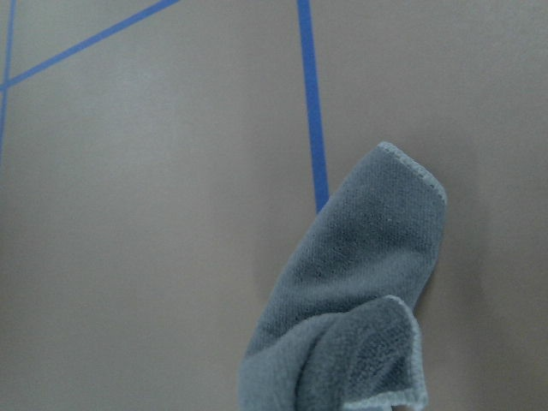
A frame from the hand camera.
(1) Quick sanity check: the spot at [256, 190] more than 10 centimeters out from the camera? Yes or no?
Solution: yes
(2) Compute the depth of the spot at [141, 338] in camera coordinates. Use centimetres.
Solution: 31.8
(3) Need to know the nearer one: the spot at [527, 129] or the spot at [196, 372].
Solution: spot at [527, 129]
